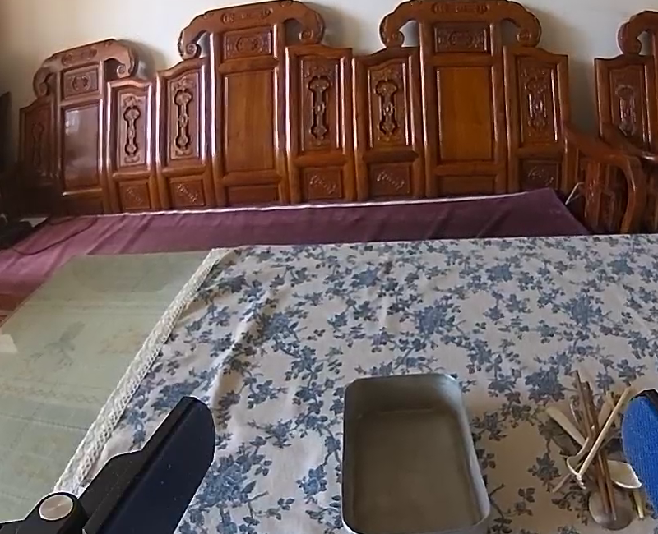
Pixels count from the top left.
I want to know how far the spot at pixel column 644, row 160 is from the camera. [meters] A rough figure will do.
It's 1.08 meters away.
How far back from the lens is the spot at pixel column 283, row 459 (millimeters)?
Approximately 516 millimeters.
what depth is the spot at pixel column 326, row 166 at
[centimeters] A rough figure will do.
Estimated at 163 centimeters.
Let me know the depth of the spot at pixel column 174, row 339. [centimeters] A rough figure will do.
Approximately 75 centimeters.
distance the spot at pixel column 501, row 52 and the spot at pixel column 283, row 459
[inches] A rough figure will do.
It's about 56 inches.
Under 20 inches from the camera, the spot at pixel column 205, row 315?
No.
